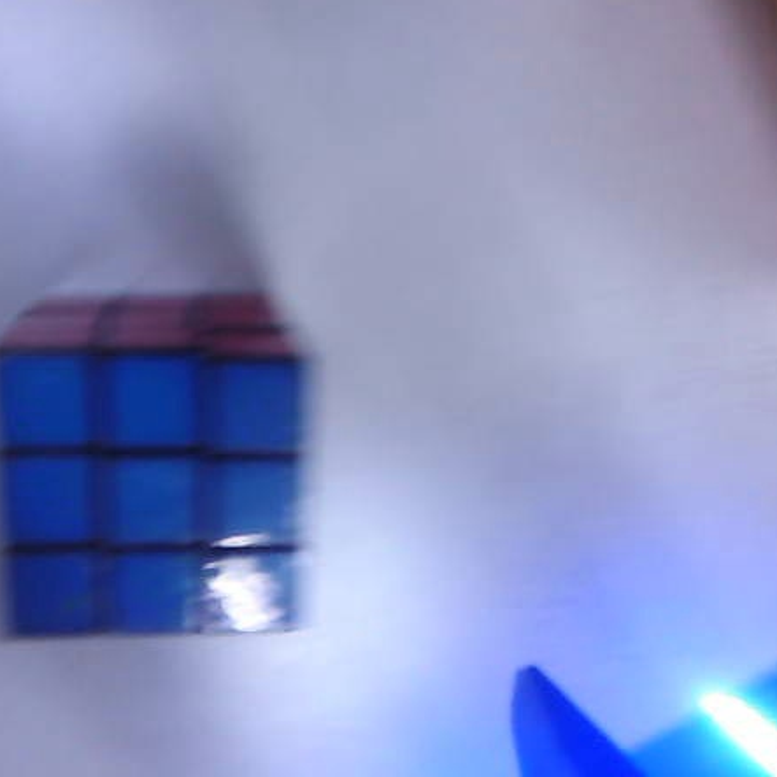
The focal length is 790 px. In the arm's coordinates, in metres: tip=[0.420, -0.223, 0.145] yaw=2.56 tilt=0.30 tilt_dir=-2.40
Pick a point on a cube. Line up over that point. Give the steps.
Cube: pixel (149, 470)
Going straight down, the gripper lands at: (213, 492)
Gap right in the image ≈ -0.013 m
Gap up in the image ≈ 0.005 m
Image right, in the arm's axes = (cos(yaw), sin(yaw)) = (cos(2.56), sin(2.56)) = (-0.836, 0.549)
Image up, in the arm's axes = (-sin(yaw), cos(yaw)) = (-0.549, -0.836)
Move = gap right × image right + gap up × image up = -0.013 × (-0.836, 0.549) + 0.005 × (-0.549, -0.836) = (0.008, -0.011) m
Target = tip + move = (0.420, -0.223) + (0.008, -0.011) = (0.428, -0.234) m
Length of the move = √(0.008² + (-0.011)²) = 0.014 m
Lined up before moving (within 0.02 m)? 0.014 < 0.02, so yes
